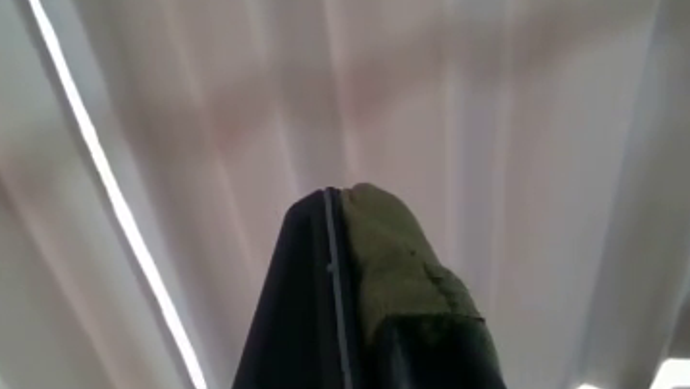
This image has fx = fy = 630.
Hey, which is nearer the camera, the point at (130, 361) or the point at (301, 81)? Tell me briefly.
The point at (301, 81), by the look of it.

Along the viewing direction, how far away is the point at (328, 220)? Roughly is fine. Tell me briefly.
Looks like 12 centimeters.

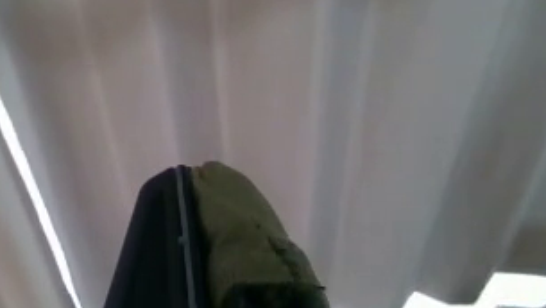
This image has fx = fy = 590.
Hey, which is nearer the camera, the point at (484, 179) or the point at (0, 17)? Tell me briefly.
The point at (0, 17), by the look of it.

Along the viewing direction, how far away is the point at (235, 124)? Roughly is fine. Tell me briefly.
Looks like 72 centimeters.

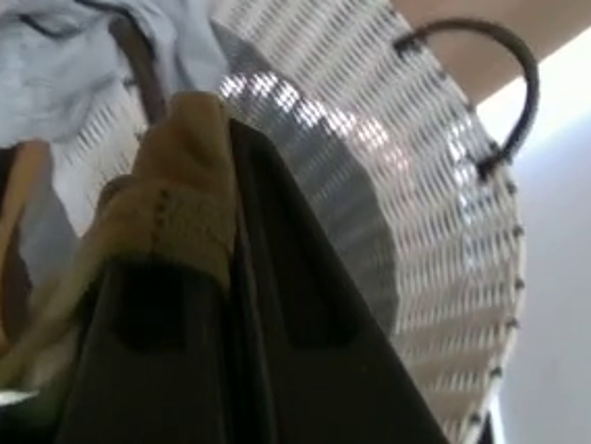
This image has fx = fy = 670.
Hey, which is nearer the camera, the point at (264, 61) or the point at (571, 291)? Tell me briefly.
The point at (264, 61), by the look of it.

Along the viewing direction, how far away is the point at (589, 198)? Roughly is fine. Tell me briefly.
Looks like 92 centimeters.

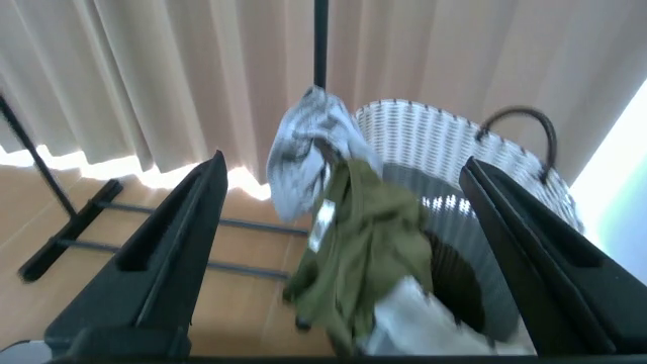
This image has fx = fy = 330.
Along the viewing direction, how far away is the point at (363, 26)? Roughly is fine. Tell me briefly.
Looks like 75 centimeters.

